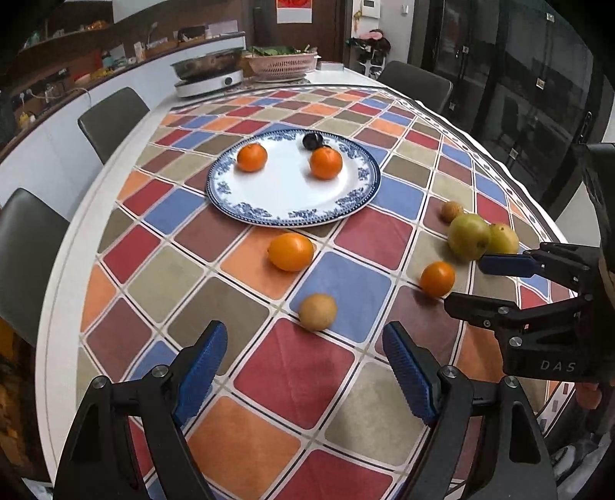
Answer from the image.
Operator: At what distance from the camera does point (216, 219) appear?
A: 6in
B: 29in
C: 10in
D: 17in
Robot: C: 10in
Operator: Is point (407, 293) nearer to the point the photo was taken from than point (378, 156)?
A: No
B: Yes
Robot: B: Yes
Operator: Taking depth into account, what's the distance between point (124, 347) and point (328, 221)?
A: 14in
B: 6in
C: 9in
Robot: C: 9in
